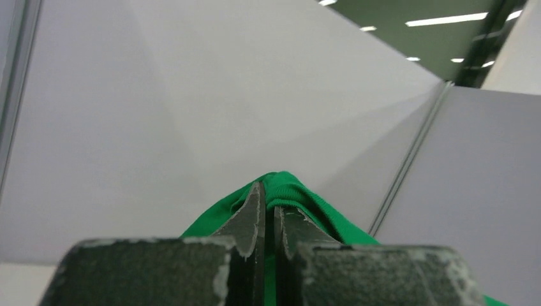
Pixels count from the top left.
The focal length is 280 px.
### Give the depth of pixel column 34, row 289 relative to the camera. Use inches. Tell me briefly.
Pixel column 34, row 289 sits about 26.2 inches away.

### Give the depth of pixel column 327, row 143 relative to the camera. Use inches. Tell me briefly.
Pixel column 327, row 143 sits about 37.9 inches away.

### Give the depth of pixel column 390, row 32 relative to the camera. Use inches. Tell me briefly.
Pixel column 390, row 32 sits about 87.1 inches away.

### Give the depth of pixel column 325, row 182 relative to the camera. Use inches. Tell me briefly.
Pixel column 325, row 182 sits about 39.7 inches away.

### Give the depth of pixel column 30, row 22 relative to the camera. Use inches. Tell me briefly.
Pixel column 30, row 22 sits about 22.7 inches away.

